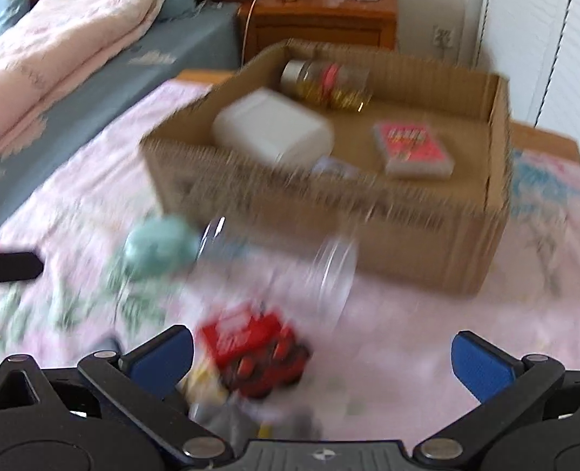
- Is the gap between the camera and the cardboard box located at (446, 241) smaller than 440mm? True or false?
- True
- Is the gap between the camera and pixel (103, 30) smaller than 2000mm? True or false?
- True
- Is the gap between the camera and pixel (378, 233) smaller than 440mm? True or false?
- True
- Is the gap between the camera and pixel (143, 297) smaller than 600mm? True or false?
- True
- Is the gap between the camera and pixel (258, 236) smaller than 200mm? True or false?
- False
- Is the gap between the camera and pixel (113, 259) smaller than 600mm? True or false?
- True
